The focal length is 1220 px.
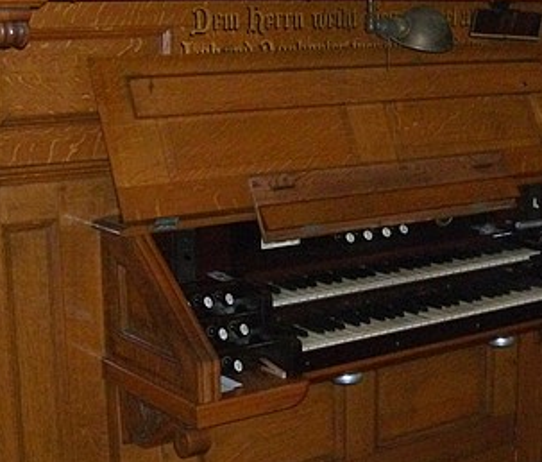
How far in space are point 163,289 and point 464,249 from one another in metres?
1.11

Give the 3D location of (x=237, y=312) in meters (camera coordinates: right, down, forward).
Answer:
(-0.09, 0.21, 3.25)

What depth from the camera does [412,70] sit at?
12.7 ft

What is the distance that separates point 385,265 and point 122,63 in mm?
977

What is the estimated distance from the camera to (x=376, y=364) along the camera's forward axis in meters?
3.36

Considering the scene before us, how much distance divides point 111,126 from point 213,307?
1.81 feet

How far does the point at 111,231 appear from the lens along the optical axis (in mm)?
3370

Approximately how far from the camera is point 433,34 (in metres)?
3.77

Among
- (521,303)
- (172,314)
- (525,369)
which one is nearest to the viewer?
(172,314)

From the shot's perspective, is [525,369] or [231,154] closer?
[231,154]

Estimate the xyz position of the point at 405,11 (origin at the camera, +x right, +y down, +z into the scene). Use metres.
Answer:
(0.43, -0.70, 3.85)

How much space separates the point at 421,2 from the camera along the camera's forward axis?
386cm

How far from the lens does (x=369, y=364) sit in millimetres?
3348

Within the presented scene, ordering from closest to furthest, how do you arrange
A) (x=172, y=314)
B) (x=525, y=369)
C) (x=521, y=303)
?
1. (x=172, y=314)
2. (x=521, y=303)
3. (x=525, y=369)

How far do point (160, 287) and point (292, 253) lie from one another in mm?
493

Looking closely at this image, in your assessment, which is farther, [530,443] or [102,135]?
[530,443]

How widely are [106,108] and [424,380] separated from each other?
161 cm

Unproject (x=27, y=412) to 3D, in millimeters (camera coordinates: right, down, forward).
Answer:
(-674, 507, 3508)

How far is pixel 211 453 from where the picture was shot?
3838mm

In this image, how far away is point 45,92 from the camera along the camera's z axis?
337 centimetres

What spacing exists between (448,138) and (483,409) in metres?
1.14

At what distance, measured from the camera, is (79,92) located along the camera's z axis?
11.2 feet
